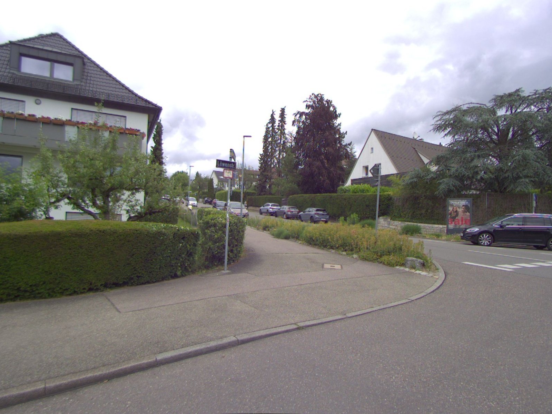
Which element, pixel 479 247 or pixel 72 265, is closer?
pixel 72 265

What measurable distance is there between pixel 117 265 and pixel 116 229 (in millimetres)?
667

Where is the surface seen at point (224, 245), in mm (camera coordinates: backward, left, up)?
(-8891, 1355, -967)

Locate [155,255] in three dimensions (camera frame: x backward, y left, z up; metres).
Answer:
(-6.98, 2.53, -0.98)

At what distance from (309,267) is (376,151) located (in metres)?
36.3

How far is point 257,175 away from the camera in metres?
63.5

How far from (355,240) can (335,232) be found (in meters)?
0.97

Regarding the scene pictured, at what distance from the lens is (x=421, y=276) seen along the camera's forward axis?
8106 mm

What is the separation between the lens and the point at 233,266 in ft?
27.1

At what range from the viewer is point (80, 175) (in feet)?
32.9

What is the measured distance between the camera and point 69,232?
5882 millimetres

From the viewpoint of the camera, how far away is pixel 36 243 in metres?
5.62

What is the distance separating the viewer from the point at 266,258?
31.9ft

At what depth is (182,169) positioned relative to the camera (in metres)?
11.3

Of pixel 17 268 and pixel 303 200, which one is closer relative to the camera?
pixel 17 268

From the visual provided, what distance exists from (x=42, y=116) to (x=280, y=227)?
1284 centimetres

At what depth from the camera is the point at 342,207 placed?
33050 millimetres

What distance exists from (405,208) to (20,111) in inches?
1026

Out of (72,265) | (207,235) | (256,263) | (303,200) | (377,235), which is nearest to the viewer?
(72,265)

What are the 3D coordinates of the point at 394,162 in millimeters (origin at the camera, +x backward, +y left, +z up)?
(-40137, -13728, 4952)

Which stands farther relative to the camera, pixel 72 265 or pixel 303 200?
pixel 303 200

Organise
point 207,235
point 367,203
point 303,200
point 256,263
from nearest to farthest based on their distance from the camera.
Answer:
1. point 256,263
2. point 207,235
3. point 367,203
4. point 303,200

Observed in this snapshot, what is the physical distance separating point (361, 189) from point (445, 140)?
859 cm
